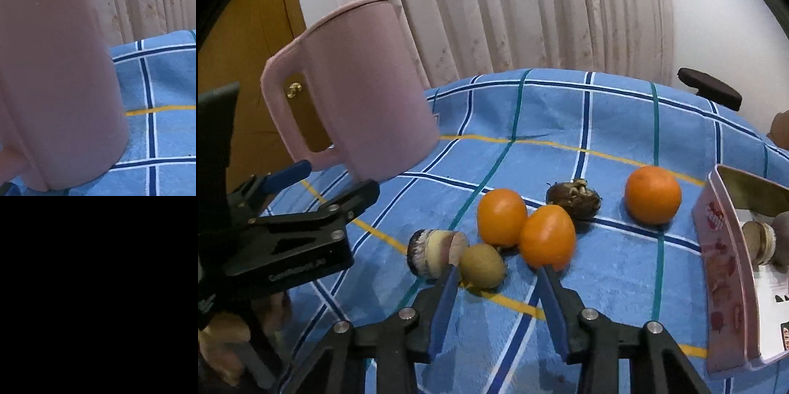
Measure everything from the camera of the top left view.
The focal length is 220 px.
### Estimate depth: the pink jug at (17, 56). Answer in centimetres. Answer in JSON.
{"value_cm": 12.9}

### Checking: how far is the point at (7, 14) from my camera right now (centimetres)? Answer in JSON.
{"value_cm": 11.6}

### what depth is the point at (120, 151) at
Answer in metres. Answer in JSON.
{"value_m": 0.204}

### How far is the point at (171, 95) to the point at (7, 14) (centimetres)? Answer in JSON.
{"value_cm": 20.3}

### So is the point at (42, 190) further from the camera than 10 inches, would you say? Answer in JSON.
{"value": false}

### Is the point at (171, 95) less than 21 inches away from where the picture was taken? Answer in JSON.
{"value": true}

